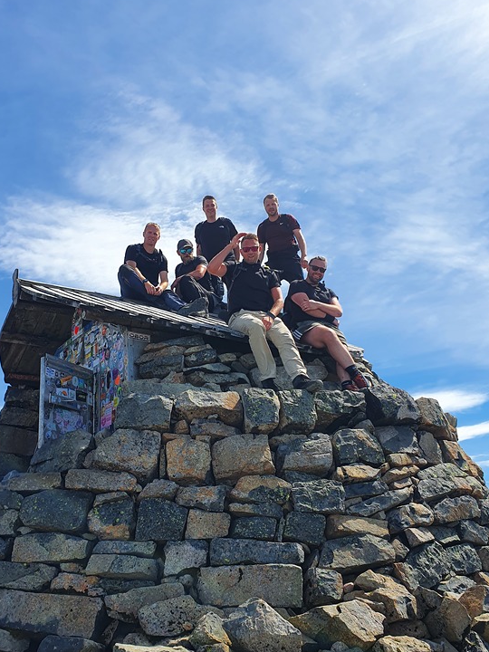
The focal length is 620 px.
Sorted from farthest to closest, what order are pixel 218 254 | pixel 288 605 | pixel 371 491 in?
pixel 218 254, pixel 371 491, pixel 288 605

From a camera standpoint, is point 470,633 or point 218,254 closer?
point 470,633

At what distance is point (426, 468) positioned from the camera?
7820 mm

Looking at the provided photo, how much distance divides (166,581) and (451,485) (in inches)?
146

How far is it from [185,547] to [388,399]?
10.9 ft

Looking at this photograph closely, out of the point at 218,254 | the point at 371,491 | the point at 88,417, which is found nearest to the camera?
the point at 371,491

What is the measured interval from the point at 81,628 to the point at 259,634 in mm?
1722

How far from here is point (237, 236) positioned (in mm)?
10006

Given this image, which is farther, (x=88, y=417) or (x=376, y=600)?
(x=88, y=417)

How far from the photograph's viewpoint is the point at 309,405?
25.2 ft

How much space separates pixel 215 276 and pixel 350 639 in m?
6.73

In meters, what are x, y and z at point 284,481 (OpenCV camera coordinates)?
(0.45, 1.75, 6.96)

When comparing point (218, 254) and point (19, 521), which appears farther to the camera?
point (218, 254)

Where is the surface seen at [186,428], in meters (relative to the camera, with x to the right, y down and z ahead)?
(-0.68, 1.20, 7.19)

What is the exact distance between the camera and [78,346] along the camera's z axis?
943cm

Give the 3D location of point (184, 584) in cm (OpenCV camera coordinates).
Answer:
(-60, 257, 608)

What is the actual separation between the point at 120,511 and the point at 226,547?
3.91 feet

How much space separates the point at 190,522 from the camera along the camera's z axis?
653 cm

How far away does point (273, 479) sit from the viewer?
22.7ft

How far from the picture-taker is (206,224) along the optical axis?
36.9ft

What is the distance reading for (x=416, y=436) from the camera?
26.6 feet

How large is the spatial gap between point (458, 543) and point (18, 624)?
4879 mm

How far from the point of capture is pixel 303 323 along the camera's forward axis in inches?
369
